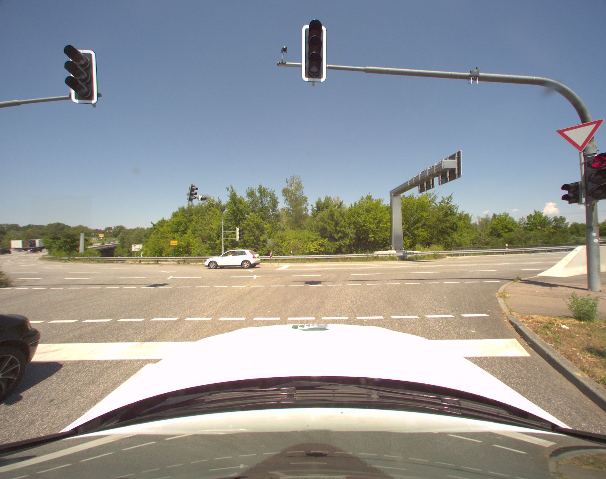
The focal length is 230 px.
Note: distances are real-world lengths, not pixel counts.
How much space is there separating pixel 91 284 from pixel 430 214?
35947mm

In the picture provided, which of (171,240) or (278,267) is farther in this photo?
(171,240)

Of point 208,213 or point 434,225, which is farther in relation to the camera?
point 208,213

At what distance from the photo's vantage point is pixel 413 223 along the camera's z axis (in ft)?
101

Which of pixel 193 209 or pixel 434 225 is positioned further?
pixel 193 209

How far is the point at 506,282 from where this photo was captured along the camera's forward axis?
7.48m

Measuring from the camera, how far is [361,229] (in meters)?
27.1

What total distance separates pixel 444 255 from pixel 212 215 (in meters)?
31.6

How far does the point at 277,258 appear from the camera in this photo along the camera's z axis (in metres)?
26.5

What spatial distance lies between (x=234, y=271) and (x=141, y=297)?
7469 mm

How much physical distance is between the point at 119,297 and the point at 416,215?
31495 mm

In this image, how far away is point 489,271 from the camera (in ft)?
35.6

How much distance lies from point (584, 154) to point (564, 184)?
2.80 feet

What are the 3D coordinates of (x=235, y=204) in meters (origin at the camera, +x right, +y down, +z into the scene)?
(-10.04, -4.57, 31.56)

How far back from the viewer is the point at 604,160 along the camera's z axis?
5673mm

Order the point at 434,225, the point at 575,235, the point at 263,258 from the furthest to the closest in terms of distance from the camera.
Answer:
the point at 575,235
the point at 434,225
the point at 263,258

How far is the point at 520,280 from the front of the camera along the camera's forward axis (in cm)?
787

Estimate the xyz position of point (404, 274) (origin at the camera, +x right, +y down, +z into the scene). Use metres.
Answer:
(4.54, 1.66, 10.55)

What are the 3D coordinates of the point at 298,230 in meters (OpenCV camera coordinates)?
(-1.22, -1.05, 32.29)

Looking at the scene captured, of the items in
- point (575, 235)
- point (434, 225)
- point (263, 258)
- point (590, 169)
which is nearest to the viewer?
point (590, 169)

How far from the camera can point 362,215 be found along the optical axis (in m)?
25.7

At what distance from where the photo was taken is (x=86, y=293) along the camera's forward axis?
759 centimetres

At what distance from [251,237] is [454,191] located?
28175mm
